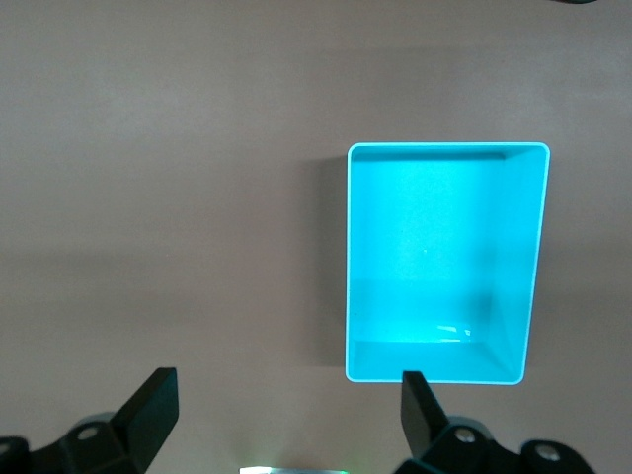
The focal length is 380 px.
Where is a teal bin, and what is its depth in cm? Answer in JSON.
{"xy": [444, 216], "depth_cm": 54.7}
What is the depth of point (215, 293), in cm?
58.6
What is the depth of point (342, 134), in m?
0.53
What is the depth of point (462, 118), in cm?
51.8
